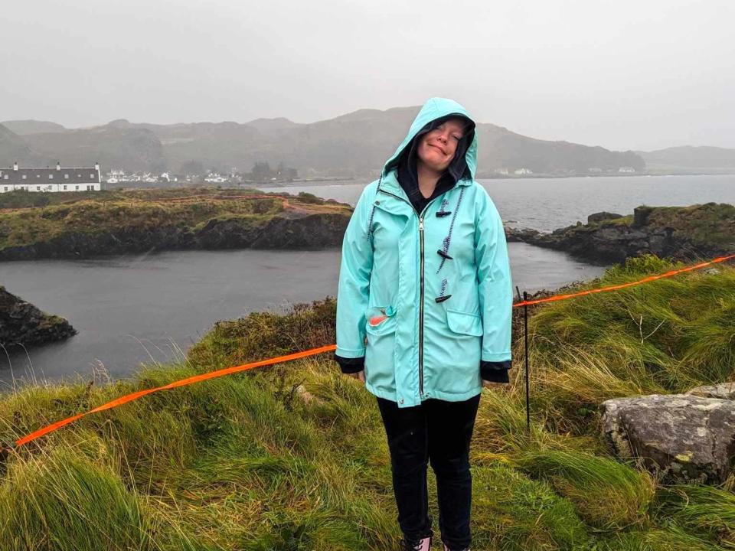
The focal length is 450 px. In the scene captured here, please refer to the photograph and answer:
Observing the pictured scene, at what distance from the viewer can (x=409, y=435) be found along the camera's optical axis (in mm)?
1993

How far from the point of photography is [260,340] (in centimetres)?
732

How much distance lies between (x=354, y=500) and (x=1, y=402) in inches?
133

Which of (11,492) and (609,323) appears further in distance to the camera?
(609,323)

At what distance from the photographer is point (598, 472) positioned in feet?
8.74

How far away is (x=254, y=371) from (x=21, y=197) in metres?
56.2

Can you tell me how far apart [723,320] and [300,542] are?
15.4ft

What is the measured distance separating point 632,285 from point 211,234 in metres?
32.1

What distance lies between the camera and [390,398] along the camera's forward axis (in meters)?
1.93

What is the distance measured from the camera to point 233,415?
10.7 ft

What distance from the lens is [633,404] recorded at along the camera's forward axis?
3102 mm

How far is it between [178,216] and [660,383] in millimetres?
37637

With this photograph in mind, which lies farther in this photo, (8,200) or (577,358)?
(8,200)

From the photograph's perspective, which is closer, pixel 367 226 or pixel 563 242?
pixel 367 226

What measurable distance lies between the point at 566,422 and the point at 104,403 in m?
3.62

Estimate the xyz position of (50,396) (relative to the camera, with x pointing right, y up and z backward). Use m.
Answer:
(-2.70, -1.03, -3.82)

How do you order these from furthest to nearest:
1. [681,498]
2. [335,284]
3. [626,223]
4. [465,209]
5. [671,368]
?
[626,223], [335,284], [671,368], [681,498], [465,209]

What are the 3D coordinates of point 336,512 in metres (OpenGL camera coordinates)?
(-0.17, -1.29, -2.44)

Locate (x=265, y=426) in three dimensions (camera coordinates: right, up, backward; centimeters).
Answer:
(-74, -109, -324)

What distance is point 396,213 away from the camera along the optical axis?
6.21 feet

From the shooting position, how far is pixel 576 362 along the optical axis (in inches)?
185

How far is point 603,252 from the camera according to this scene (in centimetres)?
2708

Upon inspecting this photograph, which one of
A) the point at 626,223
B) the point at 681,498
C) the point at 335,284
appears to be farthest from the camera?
the point at 626,223
